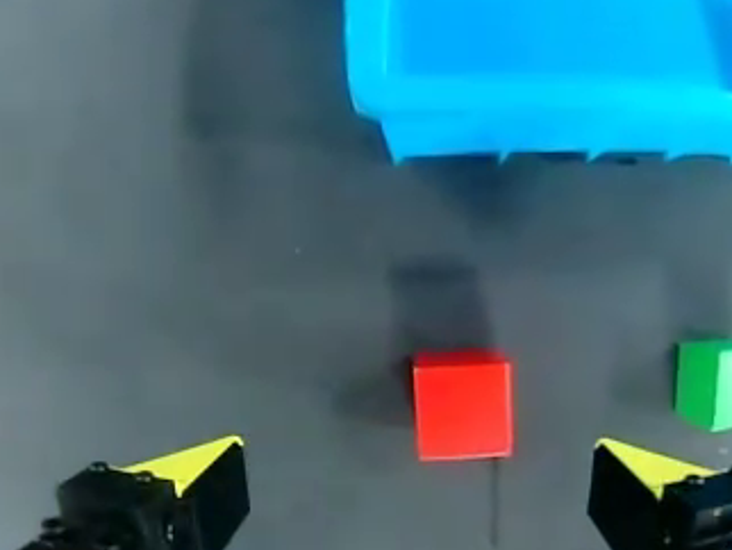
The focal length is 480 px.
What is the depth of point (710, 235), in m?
0.166
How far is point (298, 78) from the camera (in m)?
0.171
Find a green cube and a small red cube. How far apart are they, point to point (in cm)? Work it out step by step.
Green cube: pixel (726, 376), depth ≈ 13.7 cm
Small red cube: pixel (464, 387), depth ≈ 13.8 cm
Offset in the image plane ≈ 9.2 cm
Depth offset = 13.8 - 13.7 = 0.1 cm
Distance = sqrt(offset in the image plane^2 + depth offset^2) = sqrt(9.2^2 + 0.1^2) = 9.2 cm
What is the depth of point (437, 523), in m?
0.164
